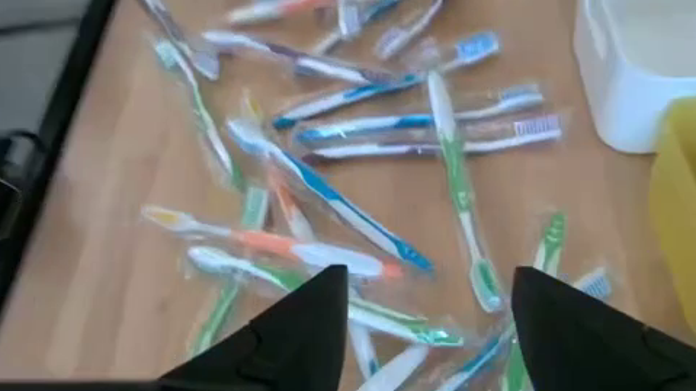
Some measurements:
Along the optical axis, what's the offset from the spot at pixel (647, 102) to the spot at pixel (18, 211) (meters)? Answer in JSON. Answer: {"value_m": 0.131}
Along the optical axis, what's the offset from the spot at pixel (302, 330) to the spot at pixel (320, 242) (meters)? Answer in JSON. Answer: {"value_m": 0.245}
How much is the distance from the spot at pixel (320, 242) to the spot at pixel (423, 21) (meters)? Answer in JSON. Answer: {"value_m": 0.205}
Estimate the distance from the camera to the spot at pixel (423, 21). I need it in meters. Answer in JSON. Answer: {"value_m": 0.389}
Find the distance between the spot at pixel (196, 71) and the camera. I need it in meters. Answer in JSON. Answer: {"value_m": 0.424}
